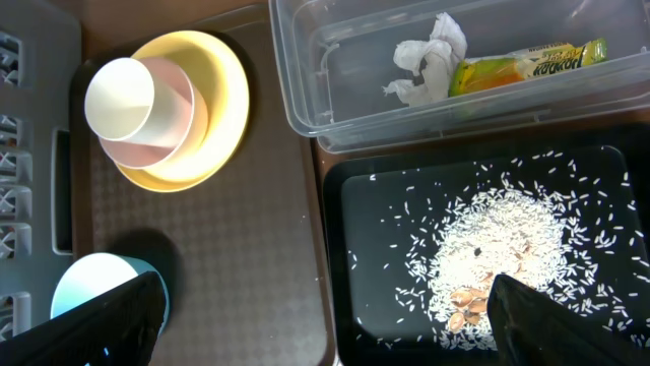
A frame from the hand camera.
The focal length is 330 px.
How far must the end effector travel sideways and vertically to aim directly at the tissue at [430, 60]? Give it in cm. No need to be exact. -> 9 right and 5 up
Relative to where the hand is now, is the cream cup at [137, 102] left or right? -> left
Could you estimate how far the yellow plate at [218, 133] is from the fingertips of the gripper? Give it in cm. No need to be exact. -> 31
What's the horizontal offset of the black tray at [376, 224] from the tool tip in this view? Give it in cm. No need to be exact. -> 5 right
What is the projected distance from the fingertips to the tissue at [430, 60] along the approach direction? Give it in cm. No need to be exact. -> 24
